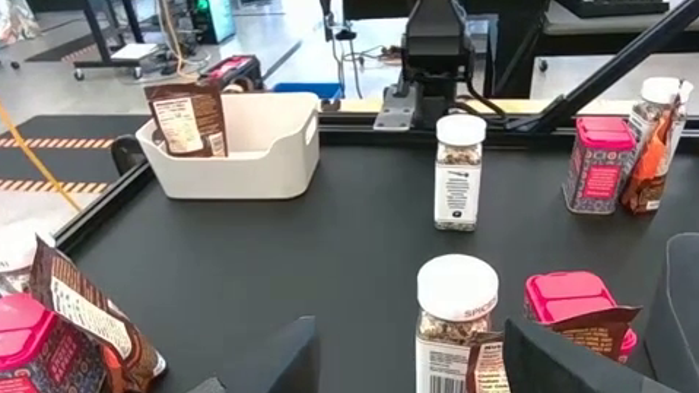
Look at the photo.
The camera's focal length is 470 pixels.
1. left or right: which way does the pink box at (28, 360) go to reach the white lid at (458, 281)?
Right
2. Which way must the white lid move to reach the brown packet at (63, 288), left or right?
Left
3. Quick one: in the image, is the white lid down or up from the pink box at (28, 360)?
Up
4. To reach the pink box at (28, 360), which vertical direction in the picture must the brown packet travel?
Down
